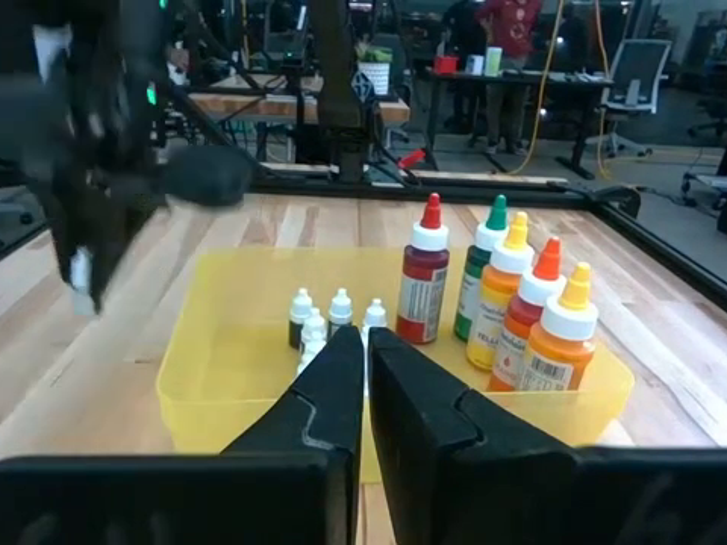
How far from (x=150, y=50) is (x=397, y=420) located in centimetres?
30.0

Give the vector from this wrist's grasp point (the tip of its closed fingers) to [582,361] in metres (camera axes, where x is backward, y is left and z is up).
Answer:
(-0.166, -0.116, -0.030)

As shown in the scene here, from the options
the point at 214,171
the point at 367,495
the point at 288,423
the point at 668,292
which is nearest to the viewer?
the point at 288,423

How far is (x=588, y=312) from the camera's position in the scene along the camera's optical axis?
27.5 cm

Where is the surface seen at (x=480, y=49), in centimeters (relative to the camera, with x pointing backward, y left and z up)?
(-403.4, -93.6, 180.2)

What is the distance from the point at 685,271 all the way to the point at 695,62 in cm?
461.7

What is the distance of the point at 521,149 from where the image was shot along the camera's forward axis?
14.887 feet

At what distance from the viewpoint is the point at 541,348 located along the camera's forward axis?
283 millimetres

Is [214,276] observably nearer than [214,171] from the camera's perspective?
No

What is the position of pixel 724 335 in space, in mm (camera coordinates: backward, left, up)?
(-464, -321, -56)

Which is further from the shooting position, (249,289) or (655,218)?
(655,218)

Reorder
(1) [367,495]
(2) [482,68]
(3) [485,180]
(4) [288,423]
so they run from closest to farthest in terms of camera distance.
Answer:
(4) [288,423] → (1) [367,495] → (3) [485,180] → (2) [482,68]

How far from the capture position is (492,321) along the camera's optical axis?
36.2 cm

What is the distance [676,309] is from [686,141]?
17.009 feet

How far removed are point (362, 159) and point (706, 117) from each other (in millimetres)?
5082

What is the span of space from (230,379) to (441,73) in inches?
168.08

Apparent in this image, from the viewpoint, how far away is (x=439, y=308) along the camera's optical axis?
1.302 feet

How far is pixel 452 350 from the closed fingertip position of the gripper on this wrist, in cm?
30.5

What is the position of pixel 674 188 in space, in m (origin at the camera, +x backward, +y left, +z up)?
(-4.303, -2.589, 0.704)

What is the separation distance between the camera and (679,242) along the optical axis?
10.569 ft

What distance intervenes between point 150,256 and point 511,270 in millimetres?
372

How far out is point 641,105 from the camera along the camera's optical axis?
4289 millimetres

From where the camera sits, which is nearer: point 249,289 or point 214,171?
point 214,171

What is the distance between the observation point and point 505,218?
0.381 metres

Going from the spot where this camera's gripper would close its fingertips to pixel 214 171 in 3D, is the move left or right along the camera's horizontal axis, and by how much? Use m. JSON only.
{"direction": "left", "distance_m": 0.093}

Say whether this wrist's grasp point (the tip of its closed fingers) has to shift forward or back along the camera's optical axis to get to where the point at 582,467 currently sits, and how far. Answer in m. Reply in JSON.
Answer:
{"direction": "back", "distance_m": 0.072}

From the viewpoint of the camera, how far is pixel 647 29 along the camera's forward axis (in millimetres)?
4156
